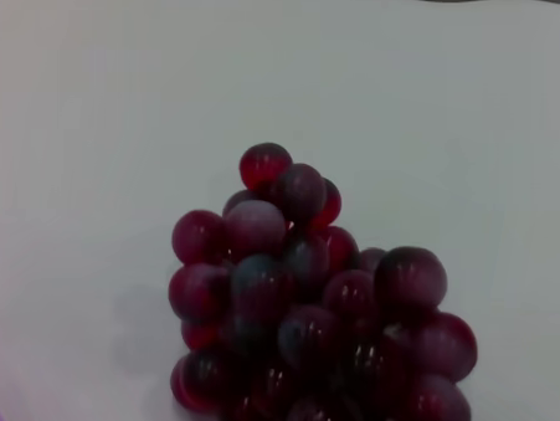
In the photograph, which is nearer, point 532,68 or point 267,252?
point 267,252

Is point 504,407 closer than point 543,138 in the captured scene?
Yes

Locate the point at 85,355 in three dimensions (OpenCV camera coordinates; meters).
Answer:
(-0.068, 0.050, 0.260)

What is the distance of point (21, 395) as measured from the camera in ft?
0.814

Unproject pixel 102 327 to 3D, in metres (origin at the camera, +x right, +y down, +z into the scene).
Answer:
(-0.064, 0.042, 0.270)

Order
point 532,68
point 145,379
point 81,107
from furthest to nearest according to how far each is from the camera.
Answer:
point 532,68, point 81,107, point 145,379

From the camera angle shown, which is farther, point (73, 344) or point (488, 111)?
point (488, 111)

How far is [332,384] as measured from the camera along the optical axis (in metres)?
0.204

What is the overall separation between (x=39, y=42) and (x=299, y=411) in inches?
11.27

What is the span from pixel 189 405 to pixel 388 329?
0.214ft

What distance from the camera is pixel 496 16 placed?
0.443 metres

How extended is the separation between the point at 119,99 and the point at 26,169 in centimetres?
6.4

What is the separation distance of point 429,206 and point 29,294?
0.548ft

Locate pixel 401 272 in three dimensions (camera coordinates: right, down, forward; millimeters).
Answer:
(34, 17, 214)

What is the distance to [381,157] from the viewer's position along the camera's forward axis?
0.348m

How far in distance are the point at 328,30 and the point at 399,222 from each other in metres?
0.155

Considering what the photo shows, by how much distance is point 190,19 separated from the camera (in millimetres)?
430

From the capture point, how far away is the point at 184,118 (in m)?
0.363

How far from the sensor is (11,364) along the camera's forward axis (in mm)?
257

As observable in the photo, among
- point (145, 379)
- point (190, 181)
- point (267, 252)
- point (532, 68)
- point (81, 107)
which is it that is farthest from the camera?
point (532, 68)

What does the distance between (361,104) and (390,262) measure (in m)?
0.174

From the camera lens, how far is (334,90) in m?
0.386

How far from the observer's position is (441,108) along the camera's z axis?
378 mm
